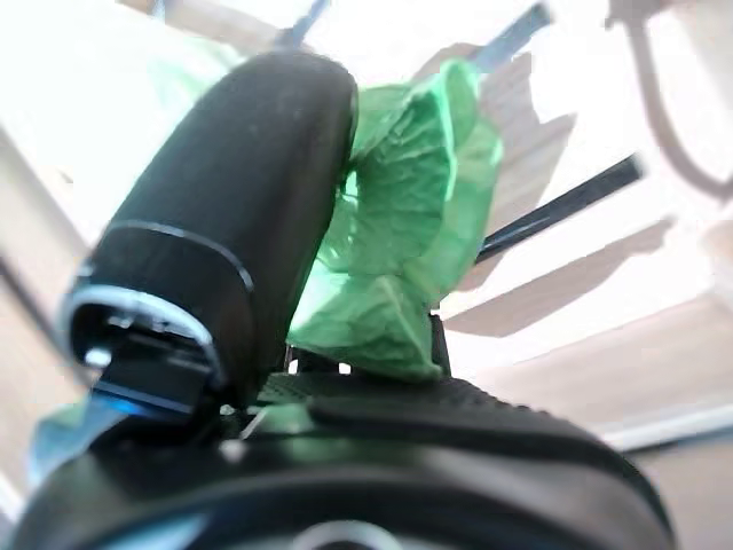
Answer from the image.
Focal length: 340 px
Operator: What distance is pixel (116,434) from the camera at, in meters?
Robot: roughly 0.049 m
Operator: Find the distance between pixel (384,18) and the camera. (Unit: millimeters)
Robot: roughly 161 mm
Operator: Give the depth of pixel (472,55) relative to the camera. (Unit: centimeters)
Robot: roughly 15.1 cm
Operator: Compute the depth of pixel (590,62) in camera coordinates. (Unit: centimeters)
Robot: roughly 13.4 cm
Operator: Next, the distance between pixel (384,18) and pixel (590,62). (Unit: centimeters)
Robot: roughly 9.0 cm
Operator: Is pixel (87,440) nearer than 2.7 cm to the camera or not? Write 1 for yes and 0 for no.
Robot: 0
